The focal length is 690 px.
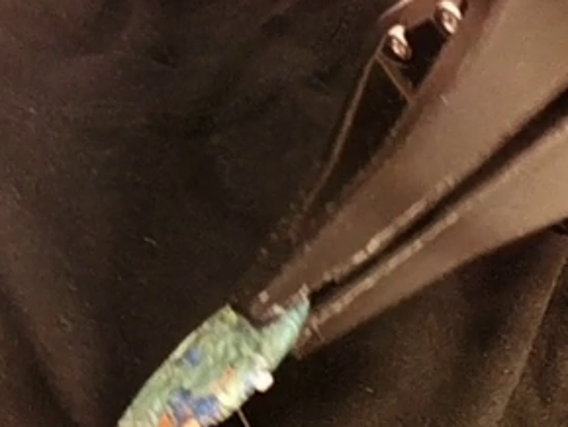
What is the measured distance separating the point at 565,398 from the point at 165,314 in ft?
0.367

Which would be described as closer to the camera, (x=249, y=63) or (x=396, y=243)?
(x=396, y=243)

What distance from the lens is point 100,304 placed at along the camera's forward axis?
0.561 feet

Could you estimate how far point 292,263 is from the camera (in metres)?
0.102

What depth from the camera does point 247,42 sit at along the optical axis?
21.8cm

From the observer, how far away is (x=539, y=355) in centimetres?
18.5

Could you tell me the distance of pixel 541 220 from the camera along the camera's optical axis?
101 mm

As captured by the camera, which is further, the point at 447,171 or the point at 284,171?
the point at 284,171

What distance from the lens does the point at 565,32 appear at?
0.314ft

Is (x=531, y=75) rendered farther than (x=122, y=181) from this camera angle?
No

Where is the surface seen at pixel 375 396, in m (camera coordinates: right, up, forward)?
(0.023, -0.046, 0.168)

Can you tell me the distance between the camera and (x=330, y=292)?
0.340 feet

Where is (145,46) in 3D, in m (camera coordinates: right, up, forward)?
(-0.044, 0.053, 0.211)

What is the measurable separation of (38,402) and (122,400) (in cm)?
2.1

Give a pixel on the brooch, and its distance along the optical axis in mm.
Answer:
(202,388), 109 mm

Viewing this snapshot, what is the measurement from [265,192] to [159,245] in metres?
0.034

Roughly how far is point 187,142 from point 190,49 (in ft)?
0.115

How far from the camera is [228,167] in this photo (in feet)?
0.644
